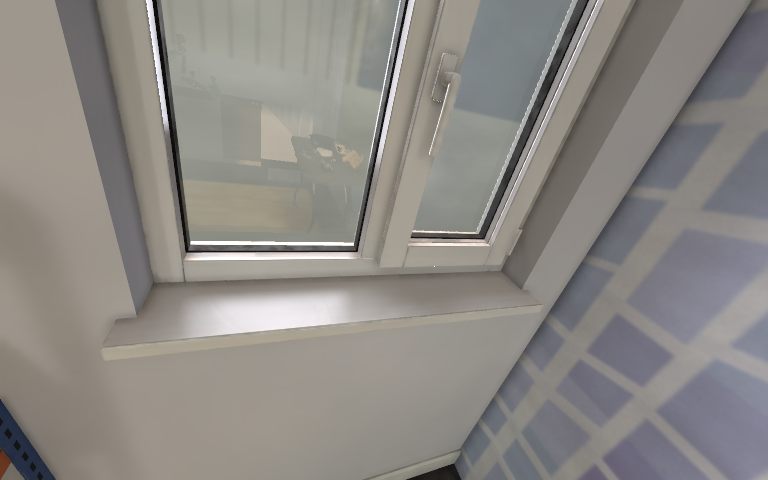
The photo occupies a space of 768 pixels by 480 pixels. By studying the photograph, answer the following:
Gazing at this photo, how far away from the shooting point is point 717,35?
560mm

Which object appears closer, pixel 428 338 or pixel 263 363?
pixel 263 363

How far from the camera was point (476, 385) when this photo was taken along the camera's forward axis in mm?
1026

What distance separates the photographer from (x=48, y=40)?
292 millimetres

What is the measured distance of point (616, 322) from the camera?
0.742 meters

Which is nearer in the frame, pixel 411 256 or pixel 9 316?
pixel 9 316

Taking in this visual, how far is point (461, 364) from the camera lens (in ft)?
2.991

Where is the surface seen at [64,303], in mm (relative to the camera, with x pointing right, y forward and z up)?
(-467, 429, -93)

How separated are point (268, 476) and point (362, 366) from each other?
0.510 m

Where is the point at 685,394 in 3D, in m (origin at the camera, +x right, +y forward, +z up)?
(0.637, 0.620, -0.326)

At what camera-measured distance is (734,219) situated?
559 millimetres

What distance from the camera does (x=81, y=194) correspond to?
0.367 metres

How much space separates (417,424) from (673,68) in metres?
1.175

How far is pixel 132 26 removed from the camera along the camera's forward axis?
36.4cm

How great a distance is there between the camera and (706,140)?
596 millimetres

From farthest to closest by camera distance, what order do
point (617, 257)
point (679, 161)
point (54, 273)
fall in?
point (617, 257), point (679, 161), point (54, 273)

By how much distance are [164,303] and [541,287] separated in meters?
0.886

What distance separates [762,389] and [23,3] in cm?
115.4

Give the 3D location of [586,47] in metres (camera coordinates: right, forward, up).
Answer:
(0.382, 0.554, 0.363)

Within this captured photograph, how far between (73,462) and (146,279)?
45.0 centimetres

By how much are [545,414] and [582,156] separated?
78.4 centimetres

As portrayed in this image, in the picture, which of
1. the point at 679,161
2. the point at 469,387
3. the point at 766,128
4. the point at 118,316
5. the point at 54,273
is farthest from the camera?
the point at 469,387

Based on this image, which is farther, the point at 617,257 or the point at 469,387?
the point at 469,387
